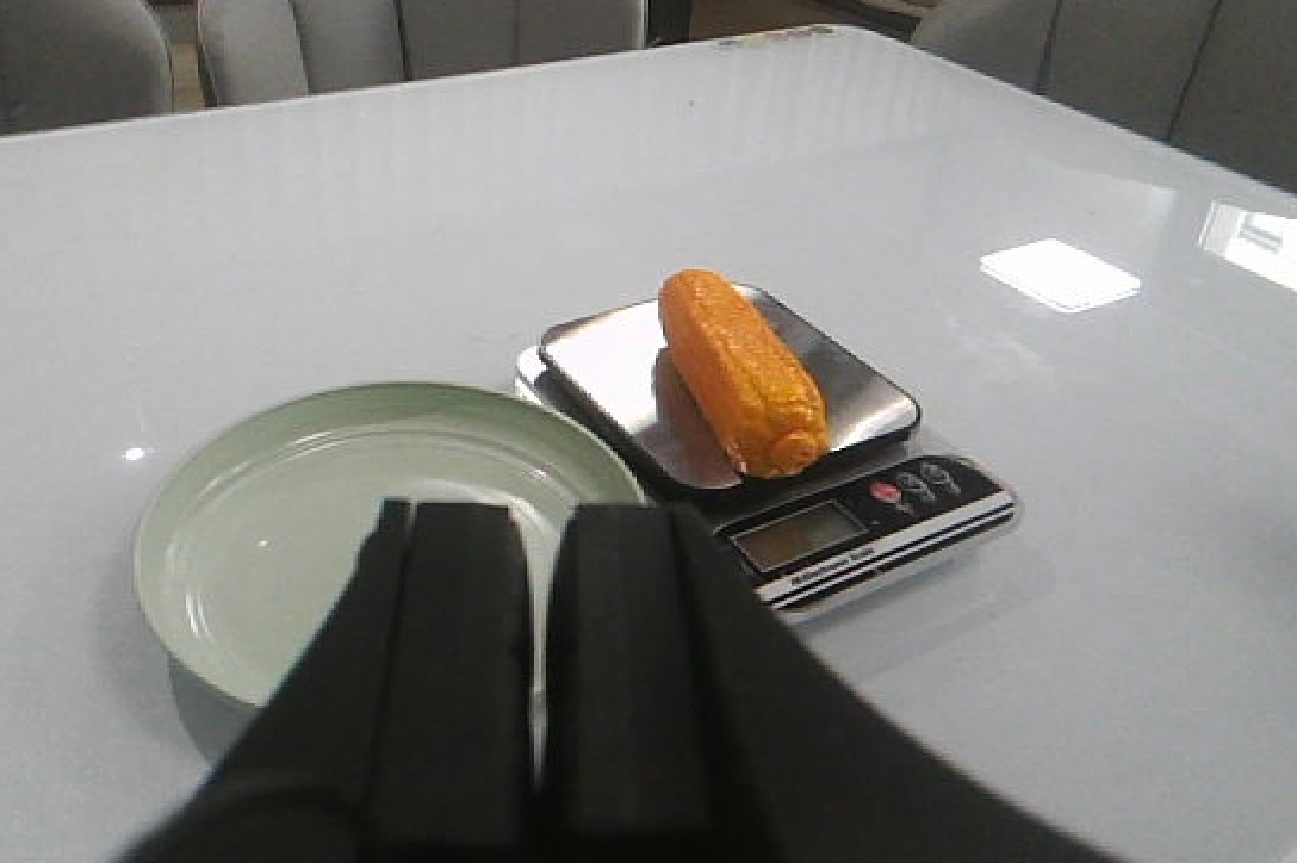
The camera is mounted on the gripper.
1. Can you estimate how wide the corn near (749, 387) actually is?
Somewhere near 1.7in.
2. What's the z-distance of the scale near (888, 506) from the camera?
19.3in or so.
